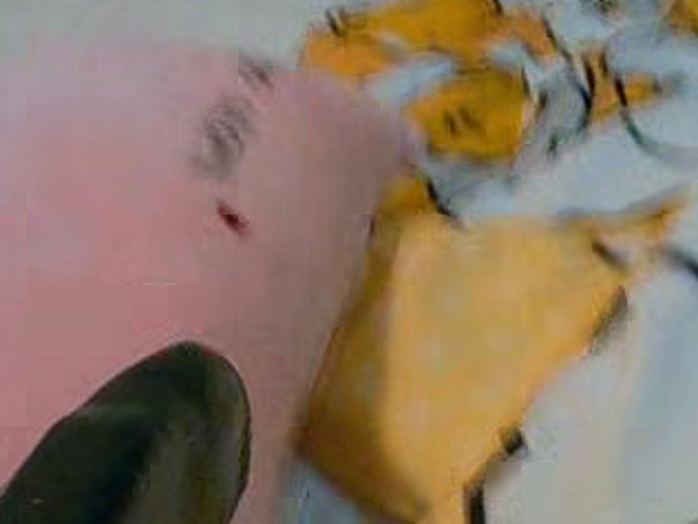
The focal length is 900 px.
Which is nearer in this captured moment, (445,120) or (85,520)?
(85,520)

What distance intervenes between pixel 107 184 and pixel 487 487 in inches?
5.40

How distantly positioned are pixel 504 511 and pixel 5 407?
5.14 inches

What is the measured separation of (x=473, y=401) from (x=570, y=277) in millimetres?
74

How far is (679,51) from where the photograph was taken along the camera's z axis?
1.942ft

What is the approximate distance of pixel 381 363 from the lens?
31.5cm

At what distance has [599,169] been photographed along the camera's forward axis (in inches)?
18.40

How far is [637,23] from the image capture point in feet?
2.123

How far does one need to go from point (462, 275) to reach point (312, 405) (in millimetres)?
80

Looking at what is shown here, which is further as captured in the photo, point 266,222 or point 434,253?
point 434,253

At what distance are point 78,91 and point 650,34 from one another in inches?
17.77

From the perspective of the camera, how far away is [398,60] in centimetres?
63.3

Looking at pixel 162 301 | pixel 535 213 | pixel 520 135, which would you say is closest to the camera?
pixel 162 301

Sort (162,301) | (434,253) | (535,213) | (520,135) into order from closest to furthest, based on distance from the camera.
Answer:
(162,301) < (434,253) < (535,213) < (520,135)

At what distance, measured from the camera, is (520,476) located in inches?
9.85

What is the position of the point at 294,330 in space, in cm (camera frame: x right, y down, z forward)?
(-1.5, 1.9, 25.3)

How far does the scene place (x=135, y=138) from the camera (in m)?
0.282

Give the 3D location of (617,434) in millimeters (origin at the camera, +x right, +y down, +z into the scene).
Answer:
(76, 49, 247)

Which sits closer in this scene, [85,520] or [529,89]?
[85,520]

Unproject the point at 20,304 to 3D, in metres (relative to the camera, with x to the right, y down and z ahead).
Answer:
(-0.077, 0.010, 0.222)

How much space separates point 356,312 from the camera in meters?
0.335

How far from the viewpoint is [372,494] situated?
28.8cm

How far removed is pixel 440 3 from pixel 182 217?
0.537m
